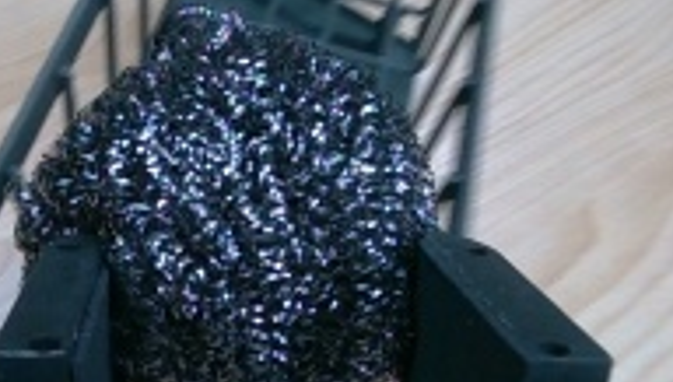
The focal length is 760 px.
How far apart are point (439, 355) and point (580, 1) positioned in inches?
11.88

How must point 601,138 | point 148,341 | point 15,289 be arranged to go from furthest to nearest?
point 601,138
point 15,289
point 148,341

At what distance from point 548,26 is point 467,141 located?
199 millimetres

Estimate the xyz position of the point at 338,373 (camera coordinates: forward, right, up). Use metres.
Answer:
(0.093, 0.000, -0.022)

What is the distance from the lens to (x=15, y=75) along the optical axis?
0.27 meters

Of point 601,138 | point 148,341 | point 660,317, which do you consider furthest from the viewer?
point 601,138

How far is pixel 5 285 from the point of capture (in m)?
0.23

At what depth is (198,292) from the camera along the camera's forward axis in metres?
0.09

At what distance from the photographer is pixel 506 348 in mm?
78

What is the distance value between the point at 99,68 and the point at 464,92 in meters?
0.16

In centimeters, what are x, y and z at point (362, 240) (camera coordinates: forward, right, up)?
(9.5, 0.3, -0.6)

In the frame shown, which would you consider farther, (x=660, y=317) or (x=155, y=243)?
(x=660, y=317)

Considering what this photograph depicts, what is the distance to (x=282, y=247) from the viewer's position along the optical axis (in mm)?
91

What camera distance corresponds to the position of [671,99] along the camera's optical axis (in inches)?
13.34

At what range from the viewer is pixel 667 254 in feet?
0.96

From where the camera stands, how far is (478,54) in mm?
181

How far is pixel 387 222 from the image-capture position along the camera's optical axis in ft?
0.32

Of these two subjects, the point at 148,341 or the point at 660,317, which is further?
the point at 660,317

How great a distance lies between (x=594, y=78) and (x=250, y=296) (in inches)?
10.91

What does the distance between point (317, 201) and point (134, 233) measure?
0.02 metres

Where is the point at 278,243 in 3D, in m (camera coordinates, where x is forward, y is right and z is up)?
(0.092, -0.007, -0.006)

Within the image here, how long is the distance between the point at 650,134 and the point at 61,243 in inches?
11.12

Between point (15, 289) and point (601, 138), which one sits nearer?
point (15, 289)
